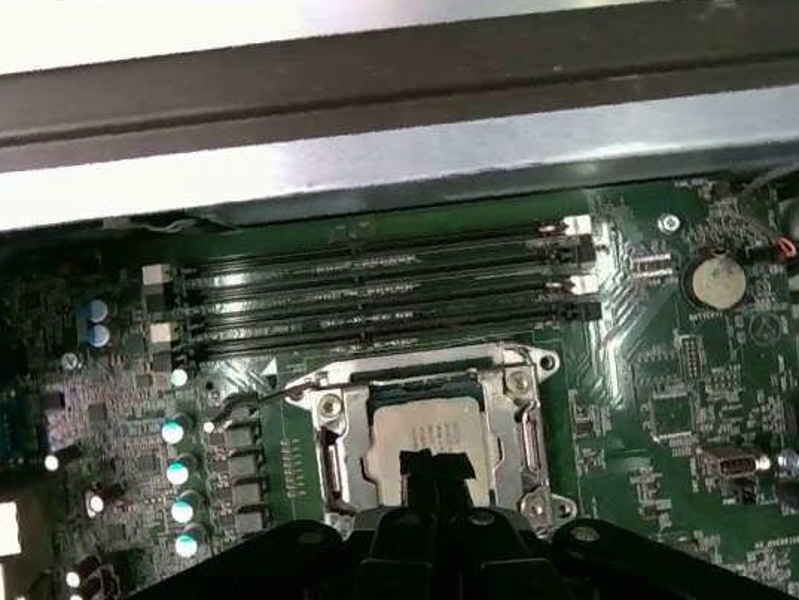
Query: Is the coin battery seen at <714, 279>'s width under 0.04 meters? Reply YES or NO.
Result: YES
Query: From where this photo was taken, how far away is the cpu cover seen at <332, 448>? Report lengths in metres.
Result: 0.213 meters
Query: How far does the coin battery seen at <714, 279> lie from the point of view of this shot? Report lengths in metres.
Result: 0.216 meters
